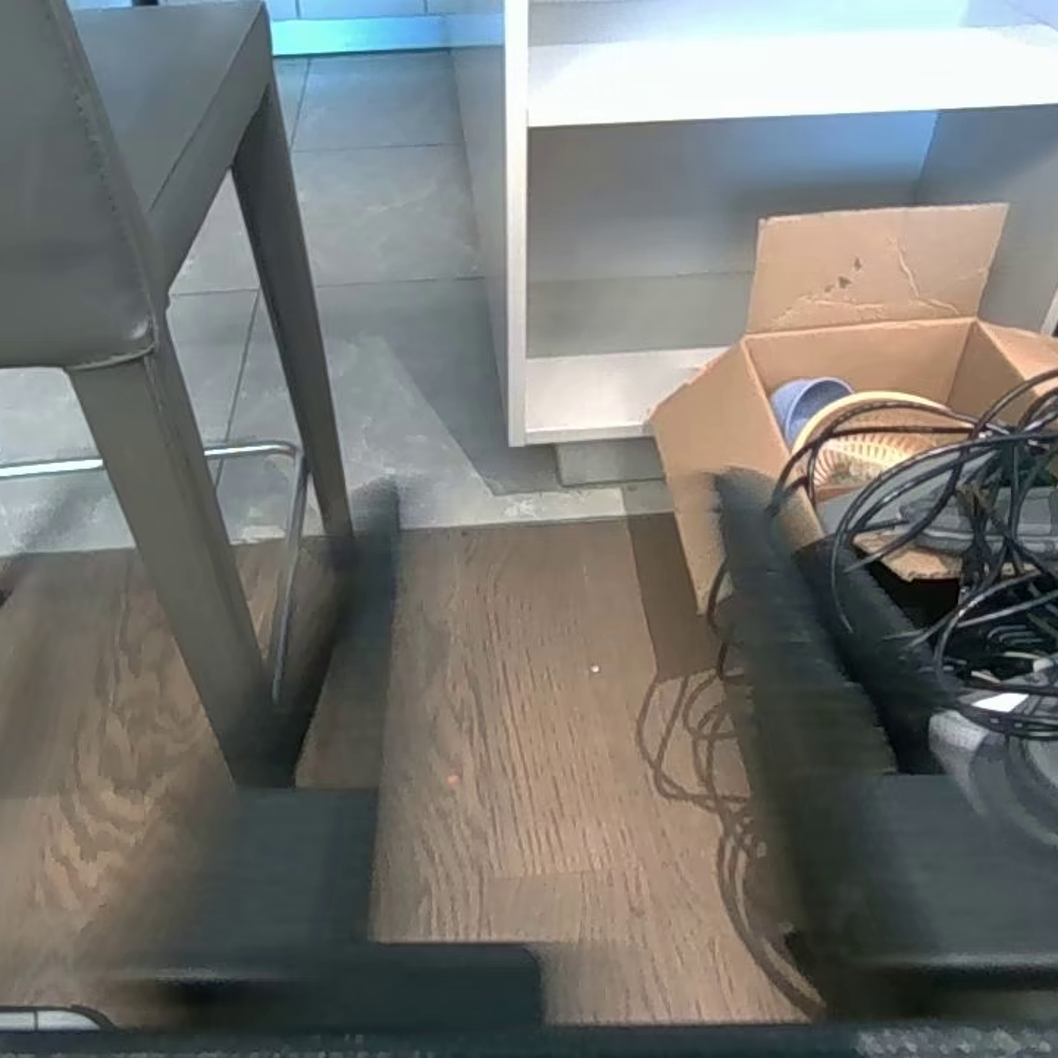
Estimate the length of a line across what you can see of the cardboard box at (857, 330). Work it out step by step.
Real size ≈ 37.3 cm
Edges: (660, 454), (995, 245)
Apparent size = sqrt((995 - 660)^2 + (454 - 245)^2) = 395 px
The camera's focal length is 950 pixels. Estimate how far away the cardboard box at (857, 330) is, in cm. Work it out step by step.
Distance = focal length * real size / apparent size = 950 * 37.3 / 395 = 89.7 cm
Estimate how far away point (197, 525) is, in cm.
45.9
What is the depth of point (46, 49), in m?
0.32
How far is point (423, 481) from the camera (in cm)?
114.2
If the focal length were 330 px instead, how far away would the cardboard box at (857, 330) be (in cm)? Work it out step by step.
Distance = focal length * real size / apparent size = 330 * 37.3 / 395 = 31.2 cm
